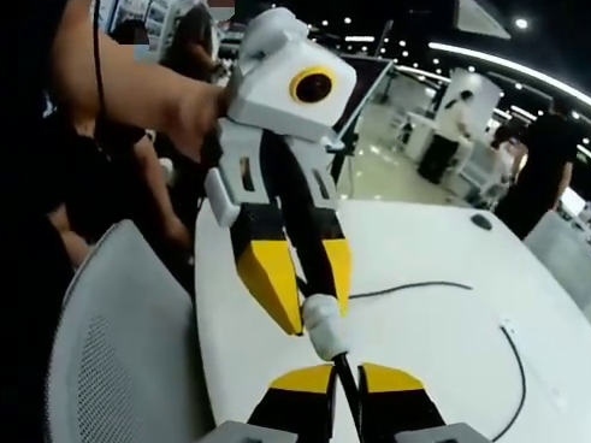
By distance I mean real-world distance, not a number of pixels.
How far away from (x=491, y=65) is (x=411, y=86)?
77.87 inches

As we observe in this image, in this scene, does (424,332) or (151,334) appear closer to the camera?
(151,334)

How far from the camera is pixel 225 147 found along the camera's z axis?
14.1cm

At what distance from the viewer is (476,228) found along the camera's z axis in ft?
2.47

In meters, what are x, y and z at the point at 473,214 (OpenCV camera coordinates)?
(0.677, -0.038, 0.806)

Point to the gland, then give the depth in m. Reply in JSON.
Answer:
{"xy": [323, 325], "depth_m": 0.115}

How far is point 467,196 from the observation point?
9.159ft

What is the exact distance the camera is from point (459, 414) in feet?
0.77

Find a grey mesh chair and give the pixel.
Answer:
(123,388)

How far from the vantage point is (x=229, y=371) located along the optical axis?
27.2 cm

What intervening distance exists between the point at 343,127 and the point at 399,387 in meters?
0.56

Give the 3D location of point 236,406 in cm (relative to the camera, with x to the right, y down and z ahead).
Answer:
(-7.9, 21.1, 23.6)

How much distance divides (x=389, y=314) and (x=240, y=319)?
0.800ft

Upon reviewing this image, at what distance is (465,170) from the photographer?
2455 millimetres

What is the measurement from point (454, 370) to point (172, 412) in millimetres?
416

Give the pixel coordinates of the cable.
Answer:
(348, 390)

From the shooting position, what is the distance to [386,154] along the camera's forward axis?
146.45 inches

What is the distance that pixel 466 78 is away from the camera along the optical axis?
397.4cm

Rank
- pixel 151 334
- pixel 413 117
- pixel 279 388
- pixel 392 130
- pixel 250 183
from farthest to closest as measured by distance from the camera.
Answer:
pixel 392 130 > pixel 413 117 > pixel 151 334 > pixel 250 183 > pixel 279 388

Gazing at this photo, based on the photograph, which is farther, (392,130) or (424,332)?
(392,130)
